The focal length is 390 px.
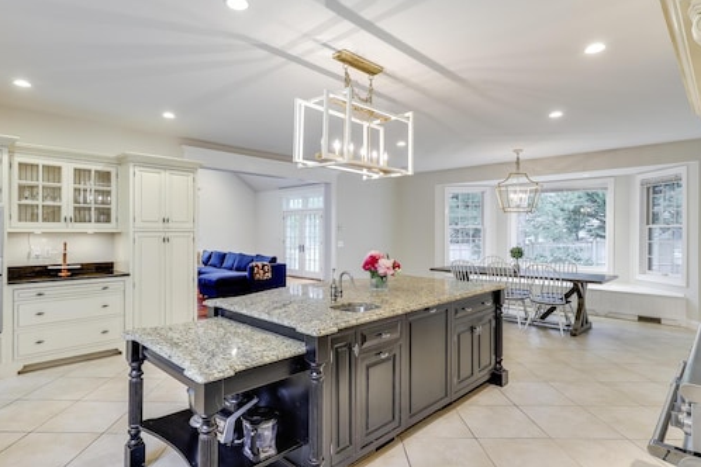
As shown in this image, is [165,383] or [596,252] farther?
[596,252]

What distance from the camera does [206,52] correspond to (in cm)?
270

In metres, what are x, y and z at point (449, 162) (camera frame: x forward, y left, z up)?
(7.16, -1.74, 1.27)

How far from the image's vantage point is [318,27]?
7.81 ft

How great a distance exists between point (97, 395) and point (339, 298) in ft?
7.14

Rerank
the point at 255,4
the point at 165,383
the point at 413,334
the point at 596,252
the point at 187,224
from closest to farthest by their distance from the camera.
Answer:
1. the point at 255,4
2. the point at 413,334
3. the point at 165,383
4. the point at 187,224
5. the point at 596,252

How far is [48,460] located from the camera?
86.7 inches

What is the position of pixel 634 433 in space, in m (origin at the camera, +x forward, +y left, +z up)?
(2.79, -1.89, -1.34)

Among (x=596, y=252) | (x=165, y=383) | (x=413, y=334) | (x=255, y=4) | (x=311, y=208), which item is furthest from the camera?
(x=311, y=208)

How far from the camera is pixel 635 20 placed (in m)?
2.40

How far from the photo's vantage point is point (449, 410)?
309 centimetres

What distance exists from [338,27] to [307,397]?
2.15 metres

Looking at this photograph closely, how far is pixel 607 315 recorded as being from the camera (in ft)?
21.3

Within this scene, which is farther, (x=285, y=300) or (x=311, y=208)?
(x=311, y=208)

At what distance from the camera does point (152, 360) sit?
1984 millimetres

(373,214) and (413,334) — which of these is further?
(373,214)

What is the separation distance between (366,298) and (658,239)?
5.74 meters

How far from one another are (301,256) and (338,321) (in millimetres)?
9007

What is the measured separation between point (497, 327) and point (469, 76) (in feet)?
7.21

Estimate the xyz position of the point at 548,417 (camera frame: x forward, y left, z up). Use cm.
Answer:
(302, -144, -135)

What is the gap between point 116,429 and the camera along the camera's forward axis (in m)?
2.57

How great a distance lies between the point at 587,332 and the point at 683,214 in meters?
2.15

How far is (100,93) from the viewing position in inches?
136
